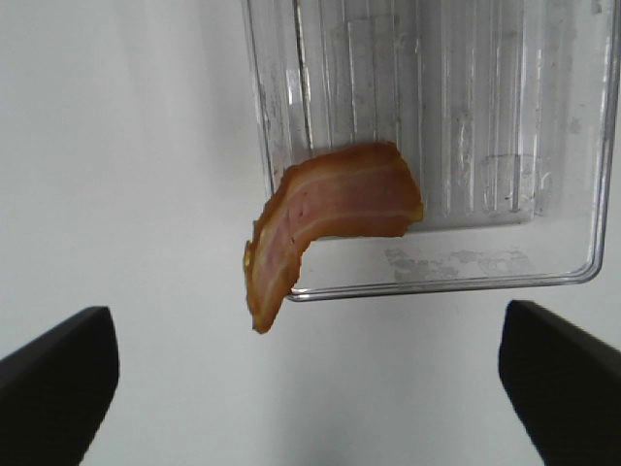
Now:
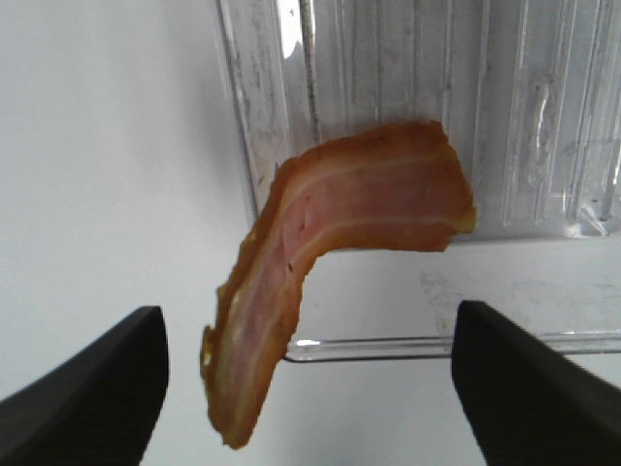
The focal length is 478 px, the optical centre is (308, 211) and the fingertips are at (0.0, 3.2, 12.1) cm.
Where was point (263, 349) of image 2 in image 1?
[276, 281]
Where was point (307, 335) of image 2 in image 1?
[304, 286]
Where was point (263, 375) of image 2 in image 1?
[276, 297]
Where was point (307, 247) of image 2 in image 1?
[304, 230]
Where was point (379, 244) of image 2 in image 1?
[357, 231]
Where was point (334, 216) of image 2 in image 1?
[323, 209]
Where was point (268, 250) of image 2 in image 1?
[280, 216]
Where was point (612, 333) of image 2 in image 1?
[513, 276]
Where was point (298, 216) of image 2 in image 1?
[298, 205]
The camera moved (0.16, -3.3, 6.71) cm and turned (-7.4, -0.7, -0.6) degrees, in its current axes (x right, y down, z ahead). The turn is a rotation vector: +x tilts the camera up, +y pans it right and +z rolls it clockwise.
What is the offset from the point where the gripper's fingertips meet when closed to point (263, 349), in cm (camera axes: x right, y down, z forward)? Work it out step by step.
Same point in image 1: (276, 281)
Lens distortion: small
With the camera's turn undone = (276, 281) rotated by (7.4, 0.7, 0.6) degrees = (282, 218)
Shift in y = 218 - 349 = -131 px
Pixels from centre = 218 - 211 = 7 px
Depth = (focal length · move down - pixels from centre · move ahead) / shift = (478 · (-3.3) - 7 · 6.71) / (-131) = (-1577.4 - 46.97) / (-131) = -1624.37 / (-131) = 12.4 cm
Right of the camera = (x - centre x) · depth / focal length = (263 - 308) · 12.4 / 478 = -1.2 cm
Down from the camera = (y - centre y) · depth / focal length = (349 - 211) · 12.4 / 478 = 3.6 cm
From the fingertips = (right, down, depth) - fingertips = (-1.2, 3.6, 12.4) - (0.0, 3.2, 12.1) = (-1.2, 0.4, 0.3) cm
Would the fingertips close on that exact spot? yes
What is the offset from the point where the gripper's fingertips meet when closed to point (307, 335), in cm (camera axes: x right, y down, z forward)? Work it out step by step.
Same point in image 1: (304, 286)
Lens distortion: small
With the camera's turn undone = (304, 286) rotated by (7.4, 0.7, 0.6) degrees = (309, 224)
Shift in y = 224 - 335 = -111 px
Pixels from centre = 224 - 211 = 13 px
Depth = (focal length · move down - pixels from centre · move ahead) / shift = (478 · (-3.3) - 13 · 6.71) / (-111) = (-1577.4 - 87.23) / (-111) = -1664.63 / (-111) = 15.0 cm
Right of the camera = (x - centre x) · depth / focal length = (307 - 308) · 15.0 / 478 = 0.0 cm
Down from the camera = (y - centre y) · depth / focal length = (335 - 211) · 15.0 / 478 = 3.9 cm
From the fingertips = (right, down, depth) - fingertips = (0.0, 3.9, 15.0) - (0.0, 3.2, 12.1) = (0.0, 0.7, 2.9) cm
Would the fingertips close on that exact spot? no
